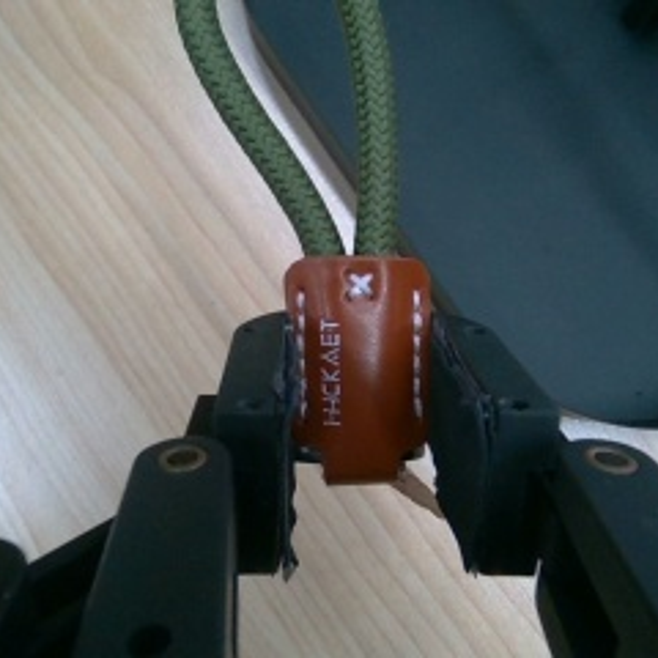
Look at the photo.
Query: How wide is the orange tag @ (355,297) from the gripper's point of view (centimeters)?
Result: approx. 1.9 cm
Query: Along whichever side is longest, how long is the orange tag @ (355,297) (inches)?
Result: approx. 1.3 in
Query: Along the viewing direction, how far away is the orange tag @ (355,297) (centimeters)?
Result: approx. 8.3 cm
